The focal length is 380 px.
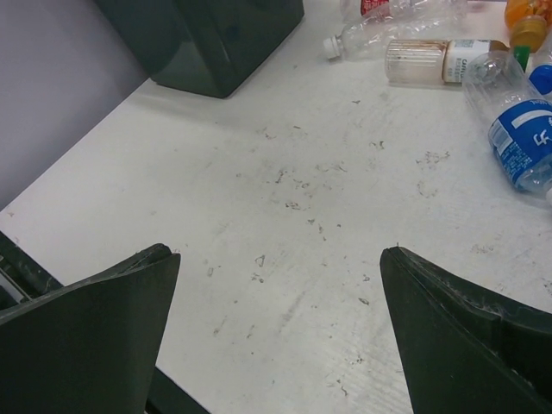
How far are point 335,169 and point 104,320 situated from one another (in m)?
0.396

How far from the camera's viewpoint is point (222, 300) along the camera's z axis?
398mm

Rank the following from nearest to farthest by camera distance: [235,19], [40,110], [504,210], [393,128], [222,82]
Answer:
[504,210], [393,128], [235,19], [222,82], [40,110]

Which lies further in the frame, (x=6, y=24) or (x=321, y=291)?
(x=6, y=24)

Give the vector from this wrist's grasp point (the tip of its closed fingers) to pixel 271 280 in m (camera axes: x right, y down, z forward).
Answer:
(-0.006, 0.060, 0.246)

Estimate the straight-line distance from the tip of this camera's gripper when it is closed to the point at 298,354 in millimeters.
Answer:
224

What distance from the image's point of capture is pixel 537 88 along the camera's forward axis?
42.1 cm

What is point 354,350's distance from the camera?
0.328 meters

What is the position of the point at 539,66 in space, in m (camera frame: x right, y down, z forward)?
(0.304, -0.161, 0.418)

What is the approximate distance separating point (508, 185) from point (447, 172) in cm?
6.2

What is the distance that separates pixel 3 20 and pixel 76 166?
9.45 inches

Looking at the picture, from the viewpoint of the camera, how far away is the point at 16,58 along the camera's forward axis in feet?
1.986

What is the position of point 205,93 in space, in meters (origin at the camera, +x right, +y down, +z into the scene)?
(-0.120, -0.194, 0.643)

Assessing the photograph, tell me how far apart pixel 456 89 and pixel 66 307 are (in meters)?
0.523

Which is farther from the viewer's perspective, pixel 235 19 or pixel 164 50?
pixel 164 50

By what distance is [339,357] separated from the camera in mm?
329

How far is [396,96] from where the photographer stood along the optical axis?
0.512 metres

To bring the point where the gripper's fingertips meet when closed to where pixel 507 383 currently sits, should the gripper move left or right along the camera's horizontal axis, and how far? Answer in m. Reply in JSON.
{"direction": "right", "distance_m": 0.041}

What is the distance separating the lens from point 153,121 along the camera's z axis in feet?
2.148

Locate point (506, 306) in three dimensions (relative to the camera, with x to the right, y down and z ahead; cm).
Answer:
(5.3, 2.3, 8.4)

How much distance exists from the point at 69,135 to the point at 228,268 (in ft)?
1.607

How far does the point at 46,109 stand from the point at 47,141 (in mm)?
57

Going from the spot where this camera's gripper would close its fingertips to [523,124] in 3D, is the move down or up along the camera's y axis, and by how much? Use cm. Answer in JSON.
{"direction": "up", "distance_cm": 9.7}

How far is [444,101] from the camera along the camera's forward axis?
47.9 cm

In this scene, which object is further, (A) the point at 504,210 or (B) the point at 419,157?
(B) the point at 419,157

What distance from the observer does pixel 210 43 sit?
1.801 feet

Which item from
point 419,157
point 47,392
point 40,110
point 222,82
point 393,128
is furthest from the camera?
point 40,110
